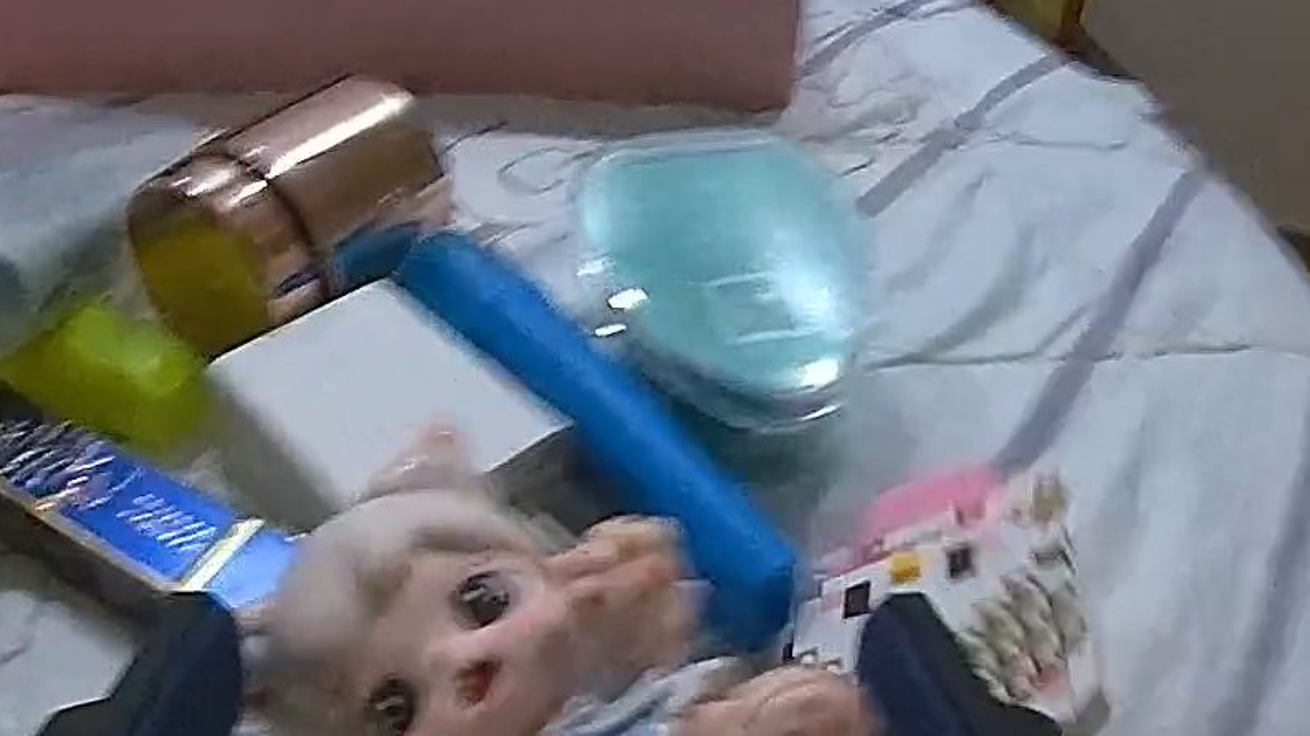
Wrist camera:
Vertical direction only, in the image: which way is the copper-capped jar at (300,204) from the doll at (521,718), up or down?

Up

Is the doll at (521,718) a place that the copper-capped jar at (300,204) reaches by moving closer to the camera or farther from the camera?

Closer

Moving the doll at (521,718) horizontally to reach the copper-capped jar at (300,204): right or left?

Left

